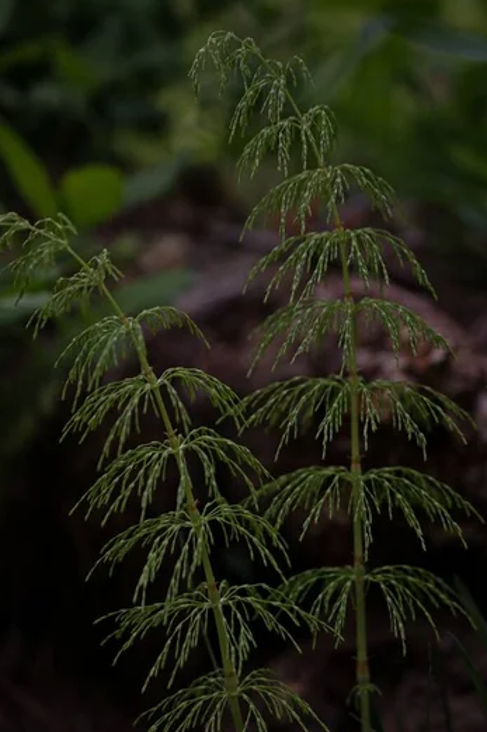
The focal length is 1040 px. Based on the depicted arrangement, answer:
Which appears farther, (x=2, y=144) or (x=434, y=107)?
(x=434, y=107)

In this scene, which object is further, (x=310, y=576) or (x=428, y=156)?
(x=428, y=156)

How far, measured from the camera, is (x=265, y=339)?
1.48 metres

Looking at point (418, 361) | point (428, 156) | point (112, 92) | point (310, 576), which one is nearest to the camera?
point (310, 576)

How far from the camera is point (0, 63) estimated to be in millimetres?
3061

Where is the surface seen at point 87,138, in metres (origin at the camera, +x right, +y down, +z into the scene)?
(-0.55, -0.81, 3.71)

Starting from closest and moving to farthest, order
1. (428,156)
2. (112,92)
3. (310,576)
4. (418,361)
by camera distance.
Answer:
1. (310,576)
2. (418,361)
3. (428,156)
4. (112,92)

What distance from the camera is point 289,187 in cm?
143

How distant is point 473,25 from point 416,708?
12.0ft

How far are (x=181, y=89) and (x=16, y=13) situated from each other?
0.69 metres

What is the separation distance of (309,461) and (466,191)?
1.17 m

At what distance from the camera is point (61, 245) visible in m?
1.45

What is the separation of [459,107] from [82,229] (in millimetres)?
1645

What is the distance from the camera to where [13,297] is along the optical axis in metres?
2.21

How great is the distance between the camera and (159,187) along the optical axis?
9.36 ft

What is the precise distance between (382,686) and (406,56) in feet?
7.77

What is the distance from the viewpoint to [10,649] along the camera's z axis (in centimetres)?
280

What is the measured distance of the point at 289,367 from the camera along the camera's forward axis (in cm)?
245

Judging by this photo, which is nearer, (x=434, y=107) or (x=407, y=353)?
(x=407, y=353)

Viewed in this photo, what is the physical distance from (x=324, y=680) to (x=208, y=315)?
101 centimetres

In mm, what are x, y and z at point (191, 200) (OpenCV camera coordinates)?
(-223, -712, 4490)

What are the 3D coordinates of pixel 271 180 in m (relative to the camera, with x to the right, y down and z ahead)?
(0.14, -0.93, 5.24)

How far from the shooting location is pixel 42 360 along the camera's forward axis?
2.64 meters
